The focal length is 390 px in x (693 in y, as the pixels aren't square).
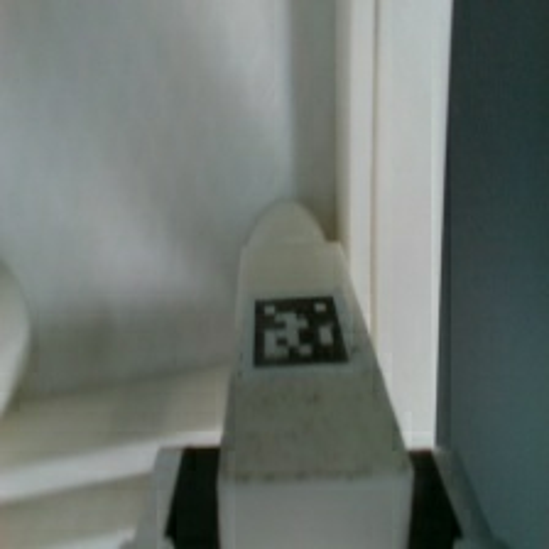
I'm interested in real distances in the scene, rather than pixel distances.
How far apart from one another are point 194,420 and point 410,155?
87mm

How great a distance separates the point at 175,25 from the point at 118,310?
0.205ft

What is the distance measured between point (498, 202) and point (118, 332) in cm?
14.9

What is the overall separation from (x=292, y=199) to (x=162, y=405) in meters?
0.06

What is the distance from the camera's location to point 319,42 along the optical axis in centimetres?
13.4

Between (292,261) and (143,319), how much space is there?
0.07 metres

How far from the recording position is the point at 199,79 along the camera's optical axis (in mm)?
134

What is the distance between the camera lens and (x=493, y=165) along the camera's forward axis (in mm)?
148

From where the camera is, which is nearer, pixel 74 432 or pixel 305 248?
pixel 305 248

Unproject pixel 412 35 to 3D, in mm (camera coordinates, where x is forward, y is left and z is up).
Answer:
(110, -38, 37)

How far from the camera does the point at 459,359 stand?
0.536ft

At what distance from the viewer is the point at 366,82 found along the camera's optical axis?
112 millimetres

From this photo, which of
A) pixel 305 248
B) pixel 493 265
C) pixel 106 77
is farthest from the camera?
pixel 493 265

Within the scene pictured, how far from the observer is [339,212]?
0.14 meters

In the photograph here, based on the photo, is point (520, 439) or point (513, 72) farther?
point (520, 439)

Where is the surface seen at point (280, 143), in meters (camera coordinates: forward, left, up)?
(0.140, -0.001, 0.026)

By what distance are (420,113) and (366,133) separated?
1.6cm

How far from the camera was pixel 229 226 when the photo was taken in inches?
5.65

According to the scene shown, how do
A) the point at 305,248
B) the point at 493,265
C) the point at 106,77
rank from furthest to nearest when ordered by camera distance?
the point at 493,265 > the point at 106,77 > the point at 305,248

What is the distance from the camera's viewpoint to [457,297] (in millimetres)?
158

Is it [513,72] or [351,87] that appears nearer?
[351,87]

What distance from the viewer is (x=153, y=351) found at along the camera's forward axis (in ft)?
0.49

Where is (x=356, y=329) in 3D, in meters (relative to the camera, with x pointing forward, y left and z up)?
(0.085, -0.017, -0.007)
